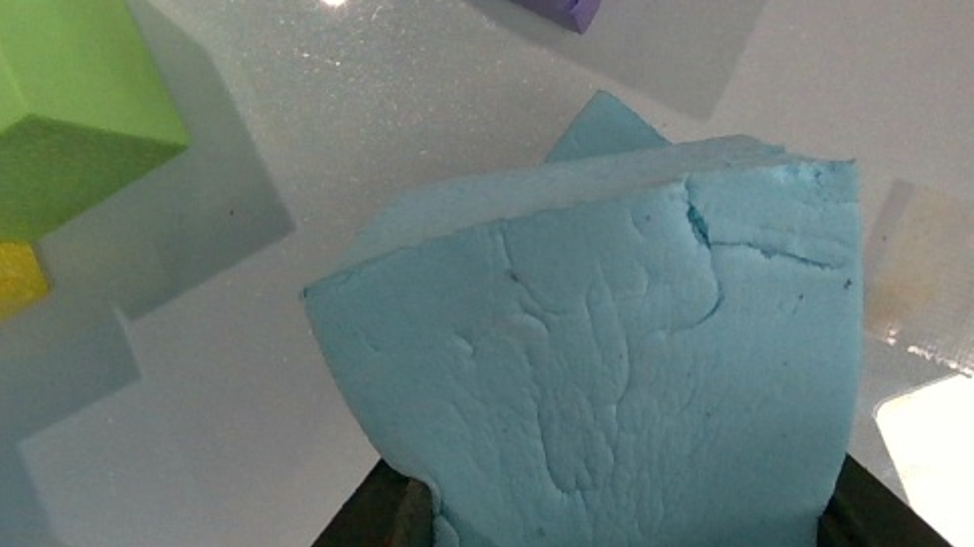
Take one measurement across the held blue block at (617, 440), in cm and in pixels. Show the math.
Real size: about 4.9 cm
Opposite edges: (373, 445), (848, 437)
Size in the image = sqrt((848 - 373)^2 + (445 - 437)^2) = 475 px
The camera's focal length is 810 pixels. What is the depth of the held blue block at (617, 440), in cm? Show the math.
Distance from the camera = focal length * real size / size in the image = 810 * 4.9 / 475 = 8.4 cm
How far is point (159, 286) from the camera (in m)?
0.24
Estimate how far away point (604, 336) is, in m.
0.08
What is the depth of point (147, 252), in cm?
24.4
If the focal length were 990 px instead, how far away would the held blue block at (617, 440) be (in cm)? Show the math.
Distance from the camera = focal length * real size / size in the image = 990 * 4.9 / 475 = 10.2 cm
